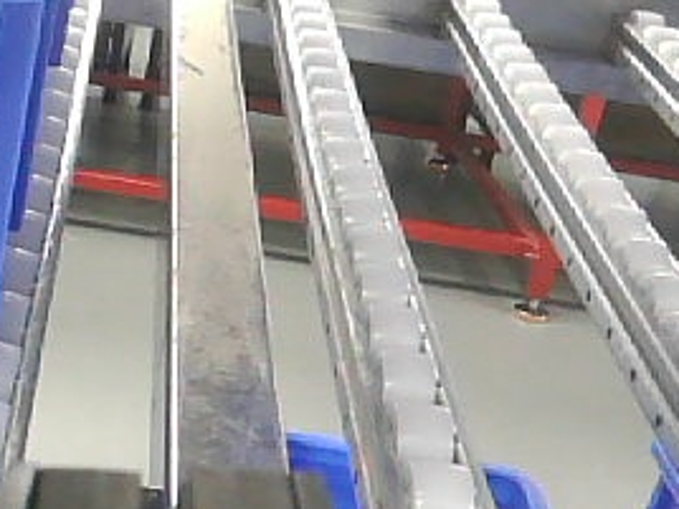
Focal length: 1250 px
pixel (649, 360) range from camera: 63.6 cm
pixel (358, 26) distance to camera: 104.9 cm
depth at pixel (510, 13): 105.2 cm
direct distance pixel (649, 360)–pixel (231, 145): 22.9 cm
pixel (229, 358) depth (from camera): 46.0 cm
